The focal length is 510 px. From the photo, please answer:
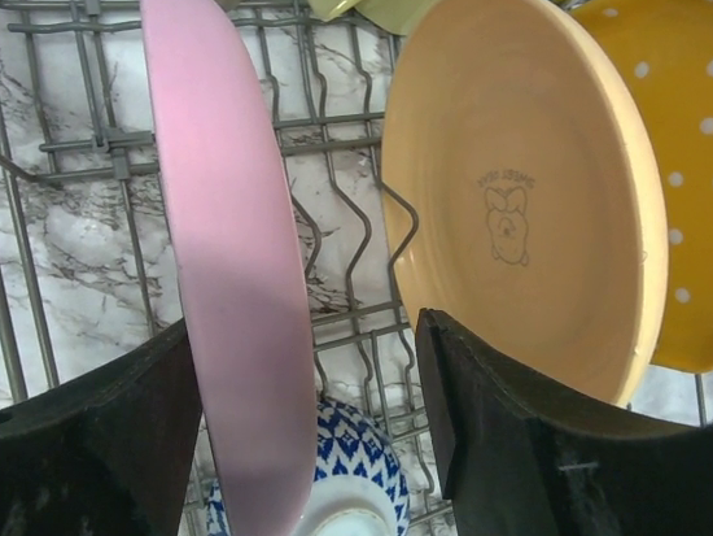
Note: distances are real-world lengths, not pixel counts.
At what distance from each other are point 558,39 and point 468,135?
99mm

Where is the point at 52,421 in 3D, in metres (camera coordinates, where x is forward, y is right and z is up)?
(0.072, -0.044, -0.022)

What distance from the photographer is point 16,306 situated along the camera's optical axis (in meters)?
0.248

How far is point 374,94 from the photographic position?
0.316m

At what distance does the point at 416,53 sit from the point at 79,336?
225 mm

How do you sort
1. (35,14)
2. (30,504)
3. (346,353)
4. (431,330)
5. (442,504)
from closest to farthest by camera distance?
(30,504) → (431,330) → (35,14) → (346,353) → (442,504)

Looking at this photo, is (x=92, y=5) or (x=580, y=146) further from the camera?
(x=92, y=5)

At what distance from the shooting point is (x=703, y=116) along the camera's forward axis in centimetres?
23.9

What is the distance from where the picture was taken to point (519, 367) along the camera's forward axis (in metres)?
0.099

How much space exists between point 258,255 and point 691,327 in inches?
9.51

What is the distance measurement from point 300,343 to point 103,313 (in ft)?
0.626

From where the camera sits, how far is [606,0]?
0.258 metres

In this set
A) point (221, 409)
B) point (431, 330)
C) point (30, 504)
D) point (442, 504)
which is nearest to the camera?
point (30, 504)

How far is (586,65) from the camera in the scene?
5.55 inches

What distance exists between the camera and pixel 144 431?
0.098 meters

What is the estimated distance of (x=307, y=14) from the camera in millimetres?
296

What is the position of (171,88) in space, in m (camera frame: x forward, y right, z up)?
(0.101, -0.038, 0.036)

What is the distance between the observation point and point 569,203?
0.621ft

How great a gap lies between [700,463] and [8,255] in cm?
28.8

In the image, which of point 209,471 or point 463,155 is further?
point 209,471

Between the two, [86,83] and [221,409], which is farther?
[86,83]

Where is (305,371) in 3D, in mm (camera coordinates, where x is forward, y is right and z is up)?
(118, -12, -24)

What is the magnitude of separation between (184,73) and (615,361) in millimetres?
143
